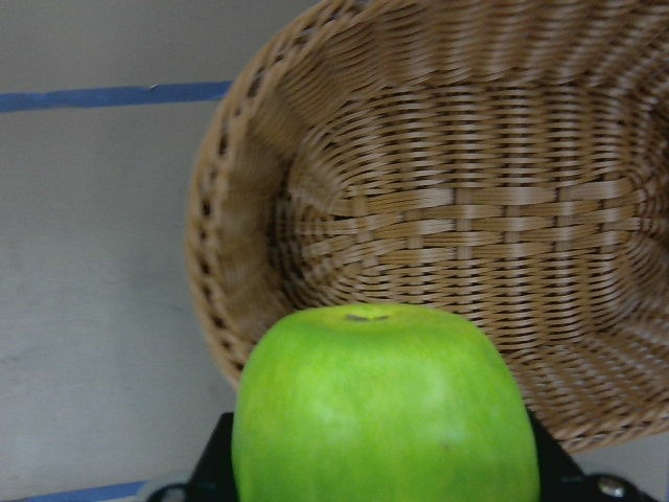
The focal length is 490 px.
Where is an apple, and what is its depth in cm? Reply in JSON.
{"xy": [370, 402], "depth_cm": 11.7}
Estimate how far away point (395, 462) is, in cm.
11.1
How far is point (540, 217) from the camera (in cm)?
30.5
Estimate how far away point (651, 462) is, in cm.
35.9
